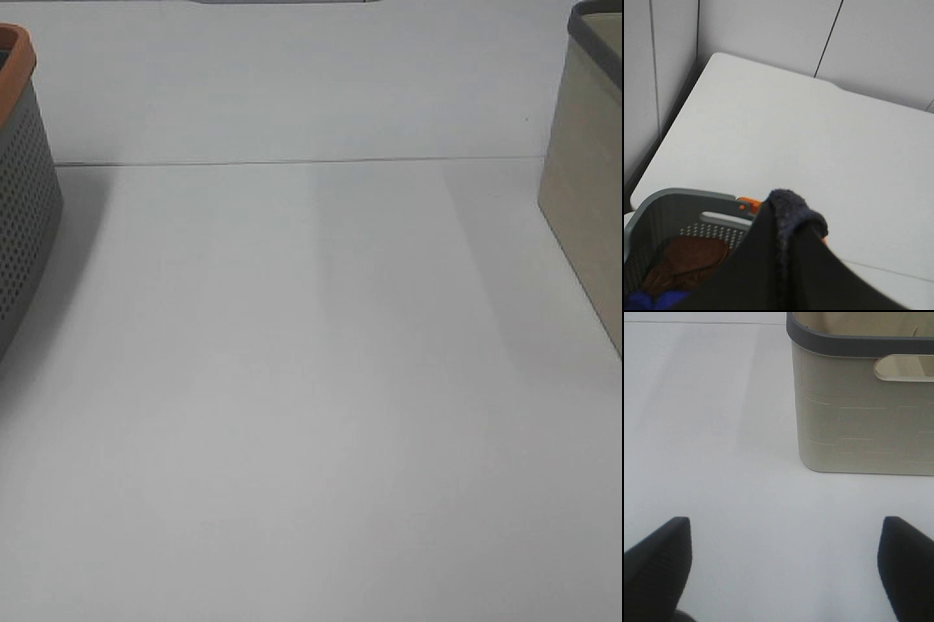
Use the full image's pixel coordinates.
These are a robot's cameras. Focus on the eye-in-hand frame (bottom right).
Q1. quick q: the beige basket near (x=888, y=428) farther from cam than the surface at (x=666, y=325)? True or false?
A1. False.

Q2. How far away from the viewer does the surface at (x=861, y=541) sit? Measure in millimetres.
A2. 378

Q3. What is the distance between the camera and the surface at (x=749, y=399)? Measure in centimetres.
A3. 53.5

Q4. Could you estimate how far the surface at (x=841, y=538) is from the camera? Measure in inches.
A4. 15.0

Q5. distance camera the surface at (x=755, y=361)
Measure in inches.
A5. 23.7

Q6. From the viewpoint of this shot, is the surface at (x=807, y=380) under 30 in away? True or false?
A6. True.

